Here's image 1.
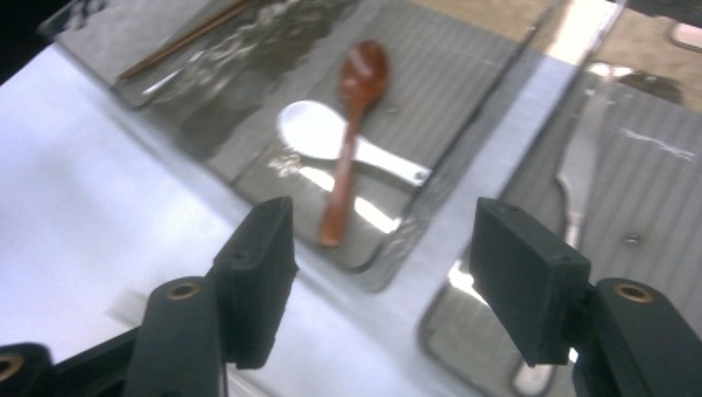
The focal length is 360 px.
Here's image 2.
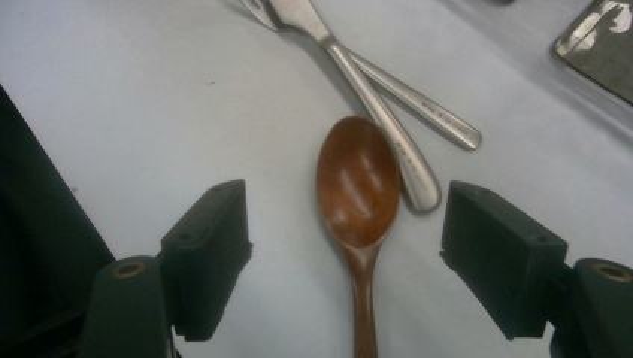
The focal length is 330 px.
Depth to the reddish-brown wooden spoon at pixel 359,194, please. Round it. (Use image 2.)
0.16 m

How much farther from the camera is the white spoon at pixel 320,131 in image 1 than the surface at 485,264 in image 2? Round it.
0.20 m

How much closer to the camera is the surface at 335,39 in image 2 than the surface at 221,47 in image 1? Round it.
0.17 m

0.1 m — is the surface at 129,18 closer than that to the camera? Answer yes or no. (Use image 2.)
no

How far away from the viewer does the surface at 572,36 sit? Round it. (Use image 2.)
0.19 m

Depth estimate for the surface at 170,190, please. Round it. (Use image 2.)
0.18 m

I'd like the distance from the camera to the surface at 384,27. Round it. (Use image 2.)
0.20 m

